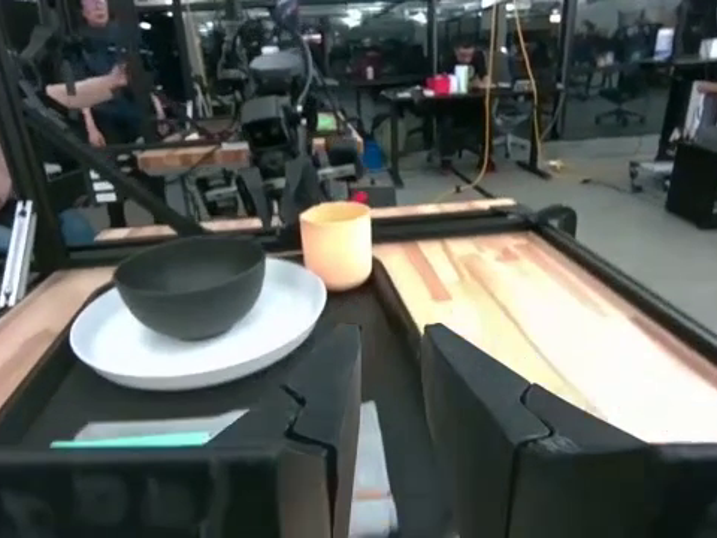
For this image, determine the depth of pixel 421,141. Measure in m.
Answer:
4.978
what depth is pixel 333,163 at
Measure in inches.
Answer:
21.9
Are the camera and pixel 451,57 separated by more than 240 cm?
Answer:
yep
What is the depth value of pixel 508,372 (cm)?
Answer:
8.1
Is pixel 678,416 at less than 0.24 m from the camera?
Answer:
nope
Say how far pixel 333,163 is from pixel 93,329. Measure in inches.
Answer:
12.6
